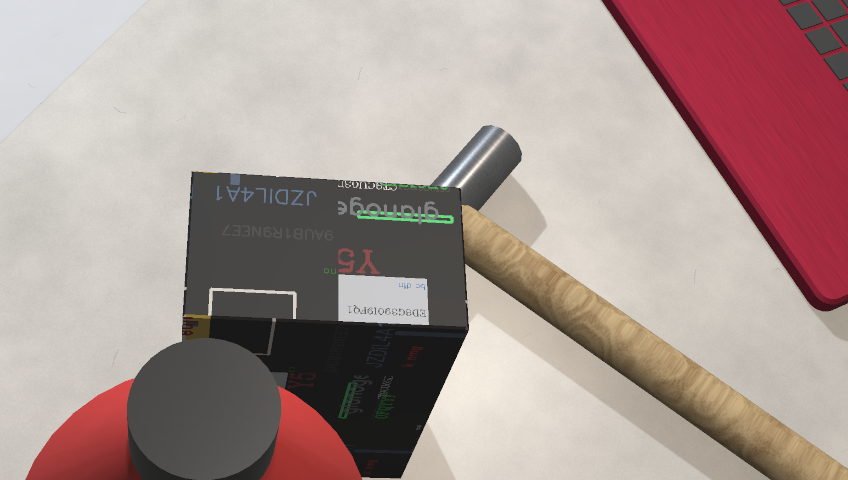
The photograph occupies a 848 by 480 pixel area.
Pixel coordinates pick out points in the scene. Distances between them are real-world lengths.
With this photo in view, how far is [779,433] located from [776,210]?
5.26 inches

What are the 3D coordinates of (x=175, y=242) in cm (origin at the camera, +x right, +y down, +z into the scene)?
(-11.9, 0.1, 62.4)

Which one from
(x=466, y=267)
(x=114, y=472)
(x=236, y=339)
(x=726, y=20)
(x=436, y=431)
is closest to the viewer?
(x=114, y=472)

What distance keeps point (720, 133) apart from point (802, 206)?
58 millimetres

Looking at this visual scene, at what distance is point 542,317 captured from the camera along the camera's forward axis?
0.63 meters

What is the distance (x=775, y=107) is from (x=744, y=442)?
207 mm

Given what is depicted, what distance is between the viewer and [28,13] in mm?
1490

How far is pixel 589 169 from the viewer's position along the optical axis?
688mm

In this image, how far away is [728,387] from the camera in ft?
2.00

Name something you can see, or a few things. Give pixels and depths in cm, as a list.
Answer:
- box (334, 296): 45.0 cm

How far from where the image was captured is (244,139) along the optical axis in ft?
2.17

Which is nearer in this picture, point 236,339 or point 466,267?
point 236,339

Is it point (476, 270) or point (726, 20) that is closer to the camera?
point (476, 270)

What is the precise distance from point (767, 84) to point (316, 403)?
35.2cm

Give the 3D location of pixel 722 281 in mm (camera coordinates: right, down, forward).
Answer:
(153, 21, 667)

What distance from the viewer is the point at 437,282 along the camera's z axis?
46.0 centimetres

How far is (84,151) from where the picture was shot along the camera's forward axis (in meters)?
0.64

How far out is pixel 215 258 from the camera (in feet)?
1.48
